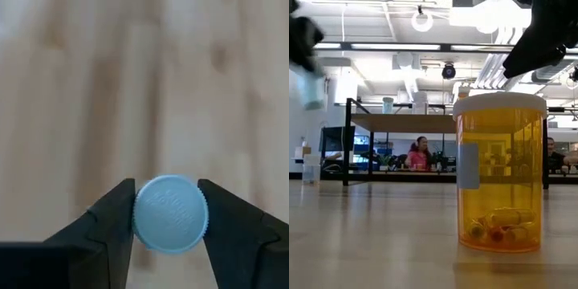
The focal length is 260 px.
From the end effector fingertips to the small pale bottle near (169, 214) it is 2.2 centimeters.
